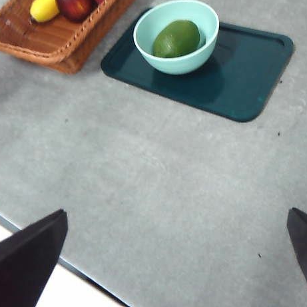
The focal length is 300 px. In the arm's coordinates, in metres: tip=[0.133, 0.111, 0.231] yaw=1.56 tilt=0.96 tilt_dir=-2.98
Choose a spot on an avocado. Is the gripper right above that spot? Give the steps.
Avocado: at (176, 39)
Going straight down, the gripper lands at: (226, 290)
Gap right in the image ≈ -0.037 m
Gap up in the image ≈ 0.304 m
Image right, in the arm's axes = (cos(yaw), sin(yaw)) = (cos(1.56), sin(1.56)) = (0.011, 1.000)
Image up, in the arm's axes = (-sin(yaw), cos(yaw)) = (-1.000, 0.011)
Move = gap right × image right + gap up × image up = -0.037 × (0.011, 1.000) + 0.304 × (-1.000, 0.011) = (-0.304, -0.034) m
New position = tip + move = (0.133, 0.111) + (-0.304, -0.034) = (-0.171, 0.077) m
Length of the move = √((-0.304)² + (-0.034)²) = 0.306 m
Lined up (within 0.02 m)? 0.306 ≥ 0.02, so no
